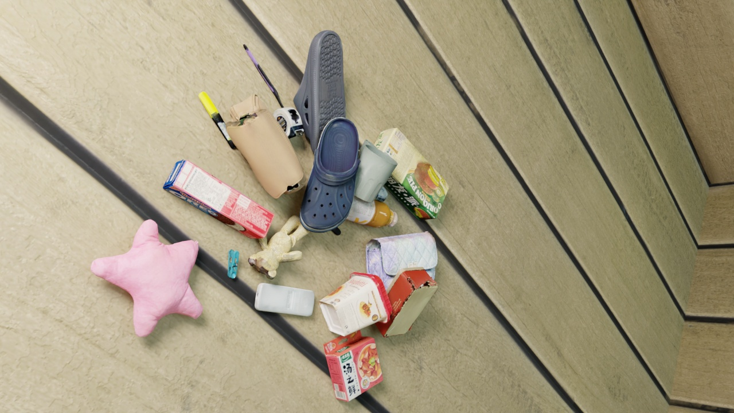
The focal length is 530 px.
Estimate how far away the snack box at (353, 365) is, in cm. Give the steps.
Edge pixels: (339, 336), (354, 398)
Real size ≈ 14.3 cm
Apparent size = √((354 - 339)² + (398 - 336)²) = 64 px
Depth = focal length · real size / apparent size = 530 · 14.3 / 64 = 118.4 cm
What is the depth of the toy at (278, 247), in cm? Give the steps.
Edge pixels: (253, 267), (307, 229)
Real size ≈ 13.4 cm
Apparent size = √((307 - 253)² + (267 - 229)²) = 66 px
Depth = focal length · real size / apparent size = 530 · 13.4 / 66 = 107.6 cm
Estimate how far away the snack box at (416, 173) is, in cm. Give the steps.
Edge pixels: (375, 139), (440, 210)
Real size ≈ 24.3 cm
Apparent size = √((440 - 375)² + (210 - 139)²) = 96 px
Depth = focal length · real size / apparent size = 530 · 24.3 / 96 = 134.2 cm
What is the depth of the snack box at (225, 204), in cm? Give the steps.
Edge pixels: (170, 172), (268, 229)
Real size ≈ 21.4 cm
Apparent size = √((268 - 170)² + (229 - 172)²) = 113 px
Depth = focal length · real size / apparent size = 530 · 21.4 / 113 = 100.4 cm
